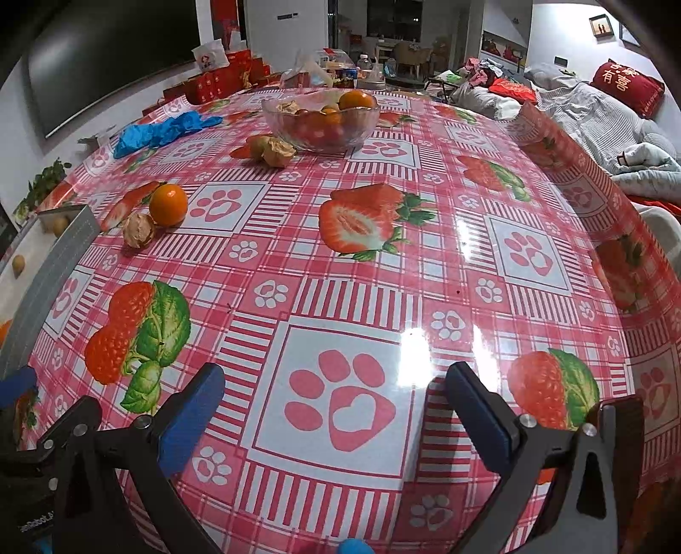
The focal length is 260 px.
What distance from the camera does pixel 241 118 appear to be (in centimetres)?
34.4

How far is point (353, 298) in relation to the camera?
0.138 metres

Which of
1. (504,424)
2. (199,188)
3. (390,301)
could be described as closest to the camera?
(504,424)

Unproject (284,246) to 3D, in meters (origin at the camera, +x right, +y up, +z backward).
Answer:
(-0.031, 0.028, -0.162)

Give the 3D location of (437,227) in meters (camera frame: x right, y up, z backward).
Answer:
(0.074, 0.046, -0.173)

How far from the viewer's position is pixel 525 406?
9.8 centimetres

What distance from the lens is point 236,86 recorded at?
173.7 centimetres

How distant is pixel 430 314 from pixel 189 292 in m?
0.140

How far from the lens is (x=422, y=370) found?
0.375 ft

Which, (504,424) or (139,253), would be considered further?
(139,253)

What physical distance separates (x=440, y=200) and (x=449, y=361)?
0.445 ft

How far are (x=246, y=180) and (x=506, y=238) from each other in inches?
8.96

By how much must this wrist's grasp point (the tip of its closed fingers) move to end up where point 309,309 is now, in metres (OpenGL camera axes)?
(-0.014, 0.027, -0.006)

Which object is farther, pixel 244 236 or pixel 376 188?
pixel 376 188

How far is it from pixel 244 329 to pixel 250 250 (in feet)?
0.186

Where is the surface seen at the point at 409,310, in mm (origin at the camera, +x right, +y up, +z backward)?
(40, -10, -134)

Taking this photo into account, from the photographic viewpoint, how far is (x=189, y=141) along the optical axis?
0.991 feet

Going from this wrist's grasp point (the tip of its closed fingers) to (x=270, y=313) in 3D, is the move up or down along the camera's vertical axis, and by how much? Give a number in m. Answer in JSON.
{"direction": "up", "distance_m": 0.025}

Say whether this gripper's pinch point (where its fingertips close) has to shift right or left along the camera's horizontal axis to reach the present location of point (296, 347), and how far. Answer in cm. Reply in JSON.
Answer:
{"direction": "left", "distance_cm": 1.9}

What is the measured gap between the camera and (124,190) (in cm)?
23.5

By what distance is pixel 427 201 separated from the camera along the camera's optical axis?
0.628 feet

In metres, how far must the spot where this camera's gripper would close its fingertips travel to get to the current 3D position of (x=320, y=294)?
0.038

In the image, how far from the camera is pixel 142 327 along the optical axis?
0.417ft

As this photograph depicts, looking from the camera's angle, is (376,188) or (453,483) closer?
(453,483)

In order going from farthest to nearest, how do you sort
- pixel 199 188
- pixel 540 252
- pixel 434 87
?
pixel 434 87
pixel 199 188
pixel 540 252

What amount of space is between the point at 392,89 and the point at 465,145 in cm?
40.8

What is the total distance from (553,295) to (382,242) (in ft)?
0.433
